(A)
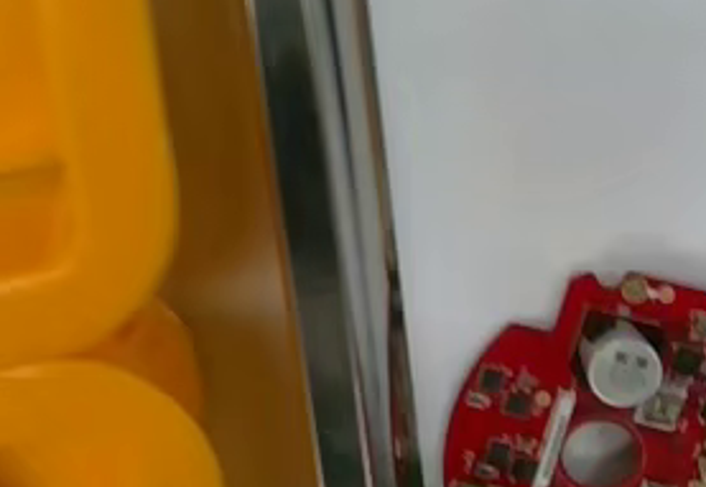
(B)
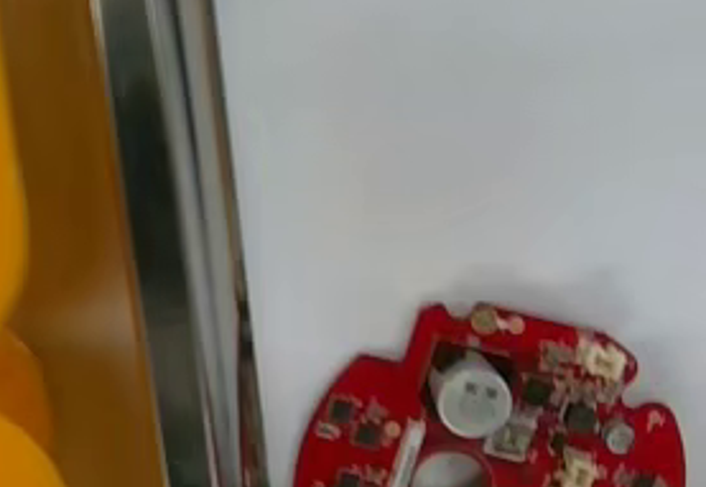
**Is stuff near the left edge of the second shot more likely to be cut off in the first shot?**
No

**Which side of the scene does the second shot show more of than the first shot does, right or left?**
Right

